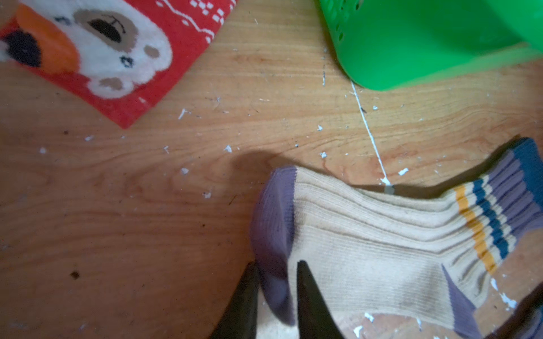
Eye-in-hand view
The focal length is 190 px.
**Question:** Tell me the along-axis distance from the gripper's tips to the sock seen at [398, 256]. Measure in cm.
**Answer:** 2.8

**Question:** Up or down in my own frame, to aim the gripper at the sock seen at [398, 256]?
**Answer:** down

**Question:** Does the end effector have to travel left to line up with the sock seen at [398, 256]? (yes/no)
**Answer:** No

